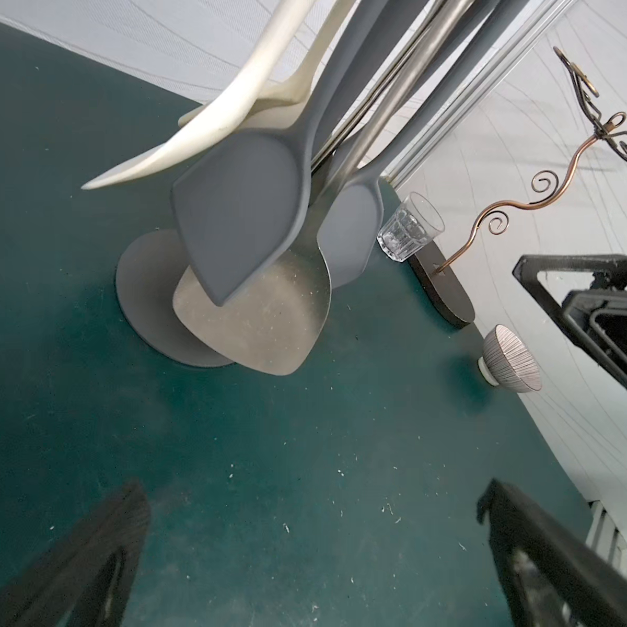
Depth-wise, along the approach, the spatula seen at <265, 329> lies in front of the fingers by 14.5 centimeters.
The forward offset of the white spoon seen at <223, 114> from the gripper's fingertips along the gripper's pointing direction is 15.4 centimeters.
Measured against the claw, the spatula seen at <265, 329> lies left.
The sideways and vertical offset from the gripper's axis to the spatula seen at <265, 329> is 3.5 centimeters left and 3.6 centimeters down.
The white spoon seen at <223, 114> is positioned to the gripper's left.
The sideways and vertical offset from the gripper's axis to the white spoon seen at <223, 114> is 5.1 centimeters left and 8.7 centimeters up.
